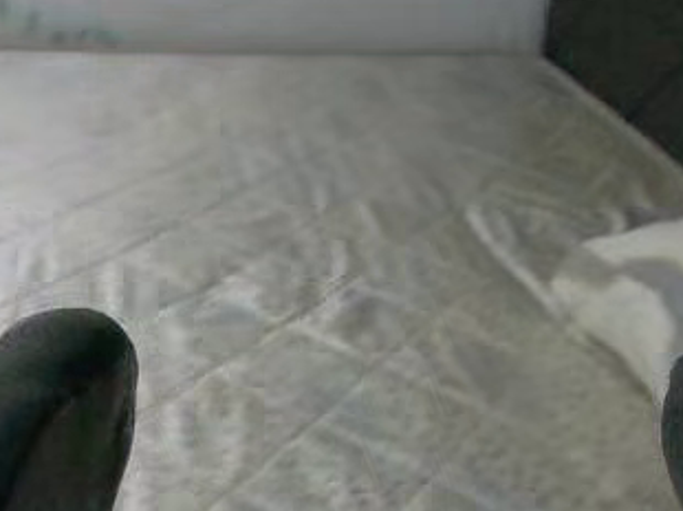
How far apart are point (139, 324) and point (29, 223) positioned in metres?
0.210

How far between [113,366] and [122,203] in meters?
0.881

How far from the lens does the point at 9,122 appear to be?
3.598ft

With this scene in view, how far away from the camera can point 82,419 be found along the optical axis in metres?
0.085

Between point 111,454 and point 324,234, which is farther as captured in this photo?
point 324,234

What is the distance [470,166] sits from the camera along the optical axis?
1.120 metres

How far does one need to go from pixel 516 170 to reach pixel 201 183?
1.284 ft

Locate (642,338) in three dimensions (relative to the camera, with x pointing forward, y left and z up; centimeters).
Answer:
(72.9, -24.7, -6.8)

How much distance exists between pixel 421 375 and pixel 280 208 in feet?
1.003

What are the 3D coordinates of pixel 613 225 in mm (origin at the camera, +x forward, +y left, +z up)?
(1012, -308, 33)

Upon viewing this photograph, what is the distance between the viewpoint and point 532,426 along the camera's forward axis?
70.4 cm

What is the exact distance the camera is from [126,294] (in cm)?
80.4

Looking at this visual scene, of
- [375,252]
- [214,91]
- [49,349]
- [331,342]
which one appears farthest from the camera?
[214,91]

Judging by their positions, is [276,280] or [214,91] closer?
[276,280]

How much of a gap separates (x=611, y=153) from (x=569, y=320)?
0.426m

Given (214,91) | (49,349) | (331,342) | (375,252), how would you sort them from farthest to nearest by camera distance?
(214,91)
(375,252)
(331,342)
(49,349)

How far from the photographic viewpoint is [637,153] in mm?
1192

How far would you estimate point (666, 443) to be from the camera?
0.341 feet

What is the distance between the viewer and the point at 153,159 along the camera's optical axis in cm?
104.5

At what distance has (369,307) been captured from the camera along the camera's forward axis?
827 mm

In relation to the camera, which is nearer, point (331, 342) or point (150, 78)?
point (331, 342)

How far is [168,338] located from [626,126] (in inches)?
30.74

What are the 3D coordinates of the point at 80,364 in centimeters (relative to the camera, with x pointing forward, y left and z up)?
(8.8, 2.6, -1.1)
